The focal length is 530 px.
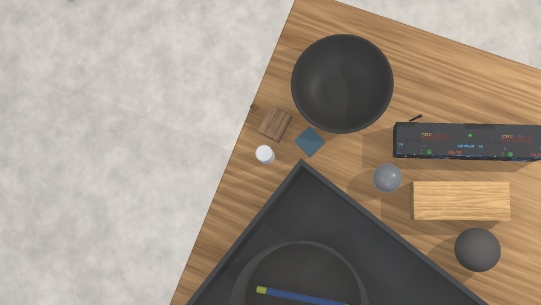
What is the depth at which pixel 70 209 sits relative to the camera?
1586mm

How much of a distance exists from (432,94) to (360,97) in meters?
0.102

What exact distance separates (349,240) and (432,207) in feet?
0.394

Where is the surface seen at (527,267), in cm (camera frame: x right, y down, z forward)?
(34.2, 15.3, 71.1)

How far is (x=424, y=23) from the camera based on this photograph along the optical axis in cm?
153.9

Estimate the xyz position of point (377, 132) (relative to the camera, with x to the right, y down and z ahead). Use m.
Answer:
(0.152, -0.029, 0.757)

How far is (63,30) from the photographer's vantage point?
166.5 cm

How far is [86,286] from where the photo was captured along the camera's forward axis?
5.086 feet

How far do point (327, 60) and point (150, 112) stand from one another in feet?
3.094

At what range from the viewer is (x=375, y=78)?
75.0cm

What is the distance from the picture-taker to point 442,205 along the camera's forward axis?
2.290ft

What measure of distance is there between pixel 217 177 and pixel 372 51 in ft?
2.923

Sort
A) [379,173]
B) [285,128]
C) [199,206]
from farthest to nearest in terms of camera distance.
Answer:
[199,206] → [285,128] → [379,173]

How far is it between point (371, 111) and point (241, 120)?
0.852 metres

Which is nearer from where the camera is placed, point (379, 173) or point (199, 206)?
point (379, 173)

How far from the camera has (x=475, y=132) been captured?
0.703m

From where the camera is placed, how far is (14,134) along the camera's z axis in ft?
5.374

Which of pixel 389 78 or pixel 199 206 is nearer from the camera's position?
pixel 389 78

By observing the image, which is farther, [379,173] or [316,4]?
[316,4]

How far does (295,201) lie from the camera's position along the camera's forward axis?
754 mm

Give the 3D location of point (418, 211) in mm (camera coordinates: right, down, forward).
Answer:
(195, 77, 700)

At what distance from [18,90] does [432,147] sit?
1388 mm

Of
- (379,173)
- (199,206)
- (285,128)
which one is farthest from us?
(199,206)
